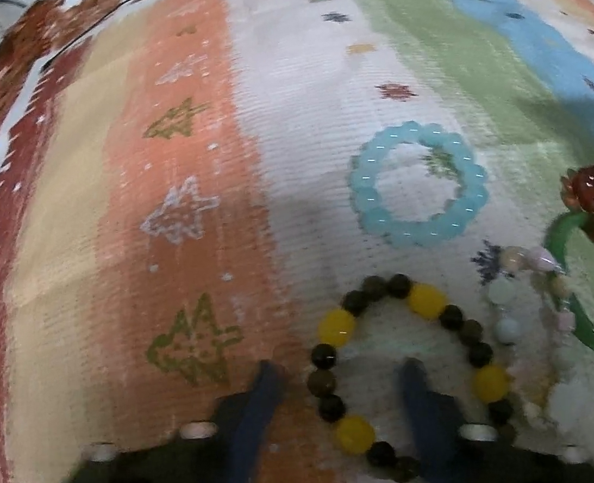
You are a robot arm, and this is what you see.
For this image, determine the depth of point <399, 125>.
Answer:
16.7 cm
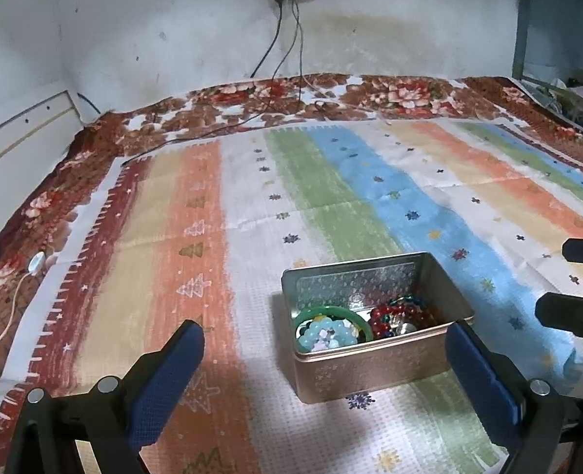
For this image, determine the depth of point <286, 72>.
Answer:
108.3 cm
